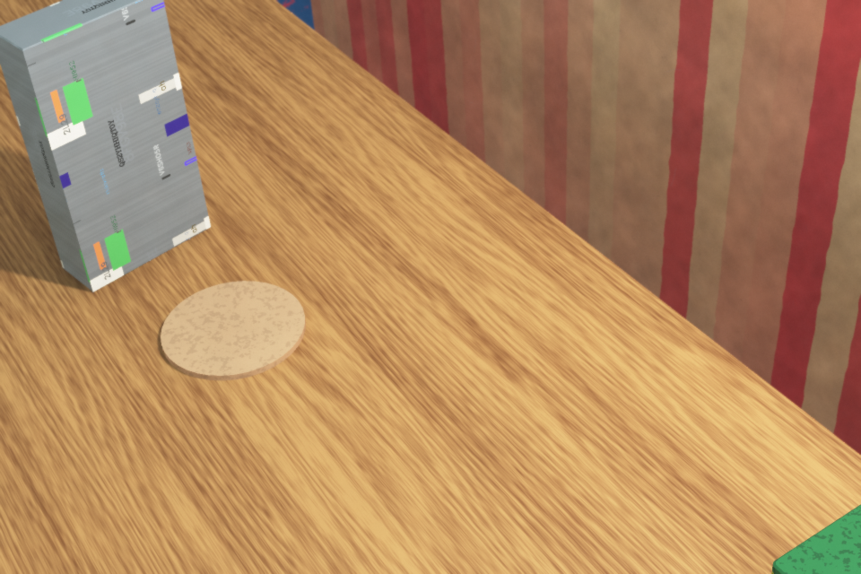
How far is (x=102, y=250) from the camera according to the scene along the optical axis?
0.82m

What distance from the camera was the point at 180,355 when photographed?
0.77 meters

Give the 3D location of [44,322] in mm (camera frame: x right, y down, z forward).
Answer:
(-243, 22, 806)

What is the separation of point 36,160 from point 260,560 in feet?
0.98

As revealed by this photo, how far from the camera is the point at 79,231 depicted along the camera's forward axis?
0.80 meters

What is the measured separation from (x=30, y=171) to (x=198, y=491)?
36.3cm

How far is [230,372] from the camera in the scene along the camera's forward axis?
2.470ft

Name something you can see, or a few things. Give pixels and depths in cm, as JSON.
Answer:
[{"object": "coaster", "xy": [233, 330], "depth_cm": 78.2}]

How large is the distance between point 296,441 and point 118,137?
0.741 feet

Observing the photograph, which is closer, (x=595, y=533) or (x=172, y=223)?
(x=595, y=533)

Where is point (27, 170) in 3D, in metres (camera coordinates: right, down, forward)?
(-0.297, -0.085, 0.943)

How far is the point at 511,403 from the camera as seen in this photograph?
0.72 m

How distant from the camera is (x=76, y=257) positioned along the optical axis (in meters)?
0.82

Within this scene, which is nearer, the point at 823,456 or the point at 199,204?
the point at 823,456

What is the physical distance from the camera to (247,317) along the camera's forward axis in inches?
31.13

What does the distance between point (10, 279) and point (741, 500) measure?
0.49 m

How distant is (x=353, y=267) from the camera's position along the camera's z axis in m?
0.83

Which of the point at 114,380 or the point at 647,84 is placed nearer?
the point at 114,380
